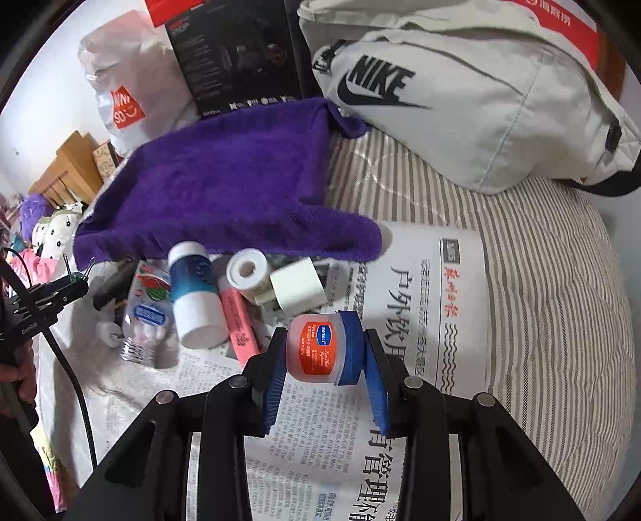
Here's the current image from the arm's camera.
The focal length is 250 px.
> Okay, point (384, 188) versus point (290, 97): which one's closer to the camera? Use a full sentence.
Checking point (384, 188) against point (290, 97), the one with less depth is point (384, 188).
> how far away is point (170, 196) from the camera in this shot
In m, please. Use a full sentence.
Point (170, 196) lies at roughly 0.247m from the camera.
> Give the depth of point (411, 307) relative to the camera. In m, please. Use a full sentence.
Along the camera's viewing axis, point (411, 307) is 0.152m out.
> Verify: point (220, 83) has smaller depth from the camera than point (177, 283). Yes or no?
no
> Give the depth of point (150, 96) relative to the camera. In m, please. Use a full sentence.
Relative to the camera, point (150, 96) sits at a depth of 0.254m.
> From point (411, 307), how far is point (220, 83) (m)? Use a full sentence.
The estimated distance from point (220, 83) to point (411, 307) is 0.433m.
